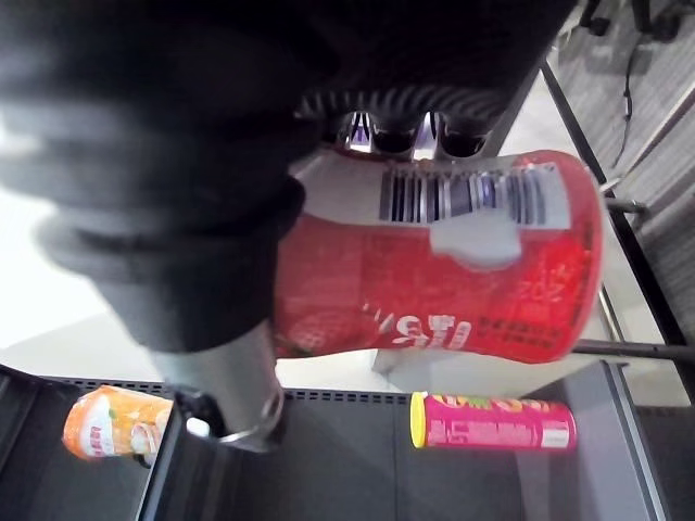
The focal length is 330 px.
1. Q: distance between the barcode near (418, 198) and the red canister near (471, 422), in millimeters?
About 473 mm.
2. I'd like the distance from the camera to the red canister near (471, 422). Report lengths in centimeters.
Estimated at 46.2 cm.
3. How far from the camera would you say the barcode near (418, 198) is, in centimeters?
It's roughly 8.3 cm from the lens.
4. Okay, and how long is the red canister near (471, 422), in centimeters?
It's about 23.2 cm long.
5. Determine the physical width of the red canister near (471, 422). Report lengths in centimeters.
It's about 6.6 cm across.
